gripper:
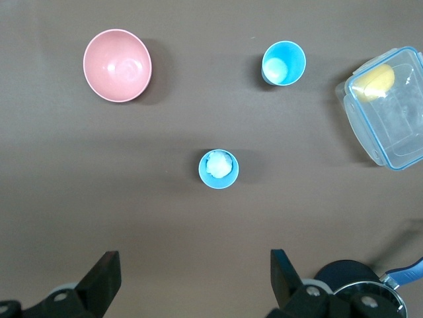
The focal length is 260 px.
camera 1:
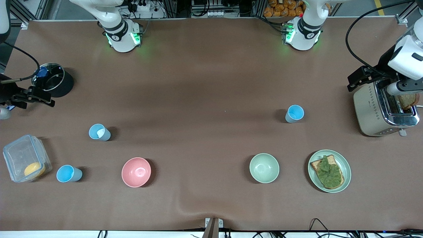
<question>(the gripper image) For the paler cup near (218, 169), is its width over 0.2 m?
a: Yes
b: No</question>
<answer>b: No</answer>
